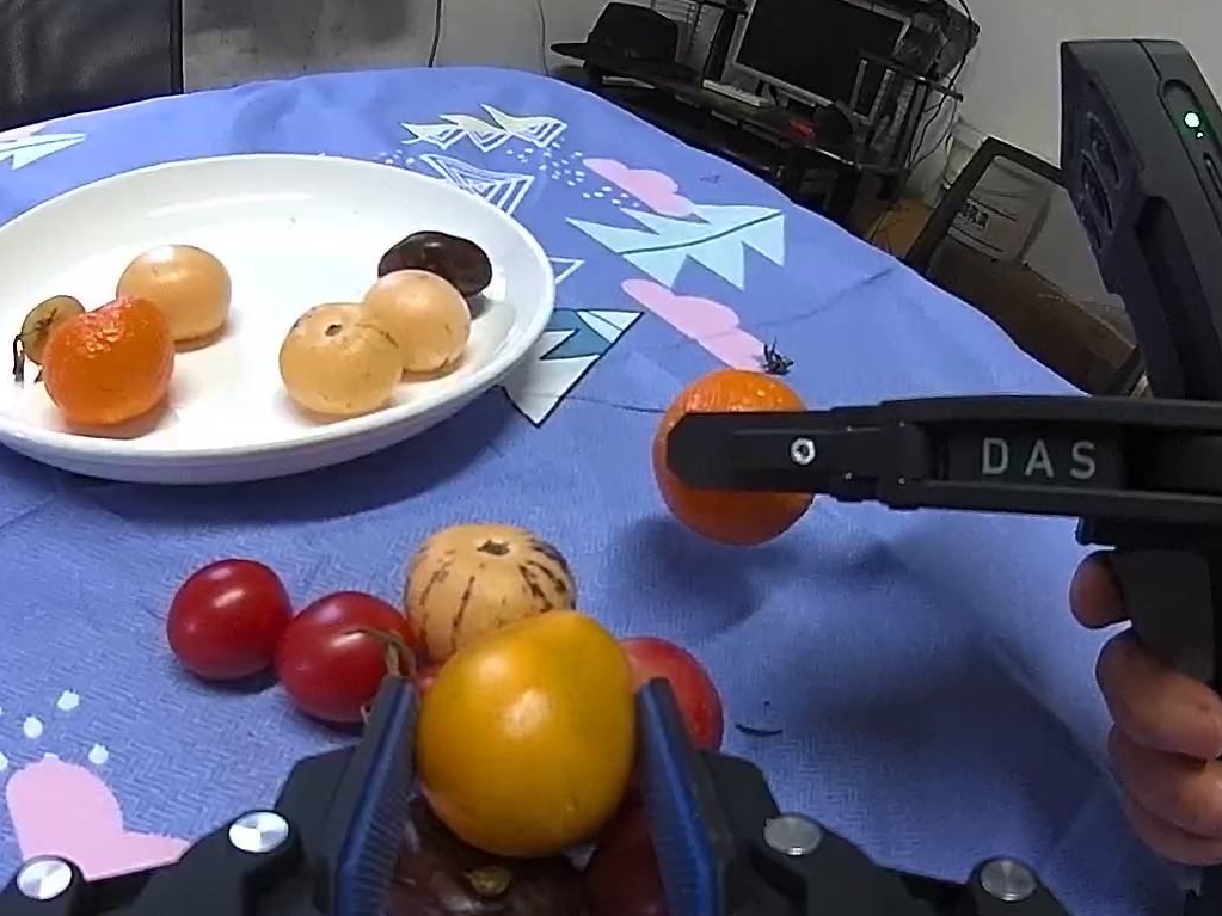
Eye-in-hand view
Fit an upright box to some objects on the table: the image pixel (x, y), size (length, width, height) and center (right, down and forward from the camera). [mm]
red cherry tomato: [227, 621]; [30, 23, 21]; [-90, 40, 154] mm

